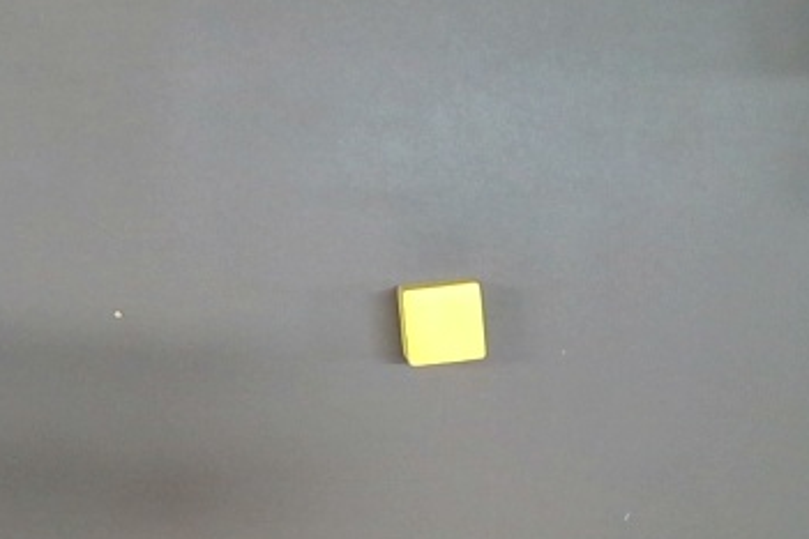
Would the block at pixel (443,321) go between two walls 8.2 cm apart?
yes
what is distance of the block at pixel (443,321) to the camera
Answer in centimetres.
about 57.0 cm
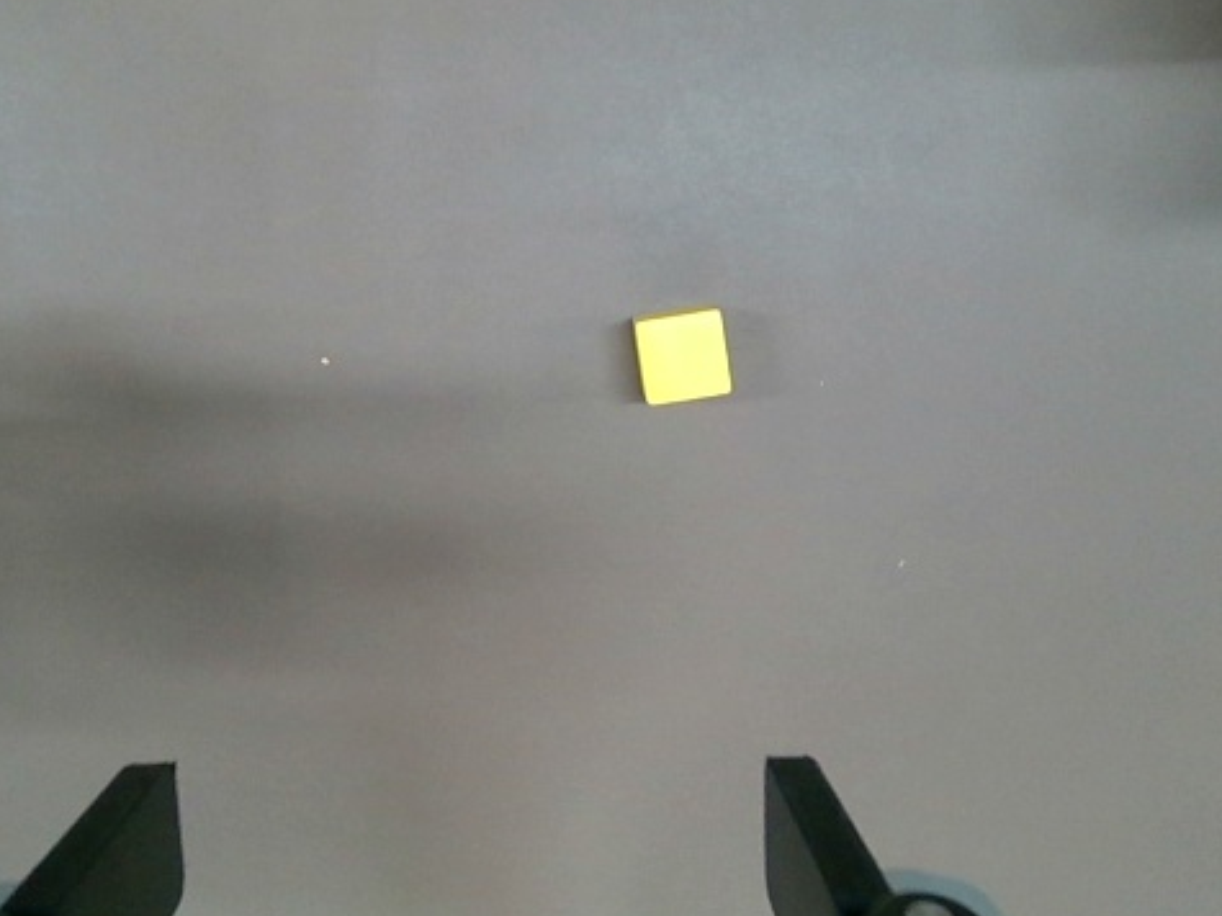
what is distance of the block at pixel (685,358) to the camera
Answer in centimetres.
about 57.3 cm
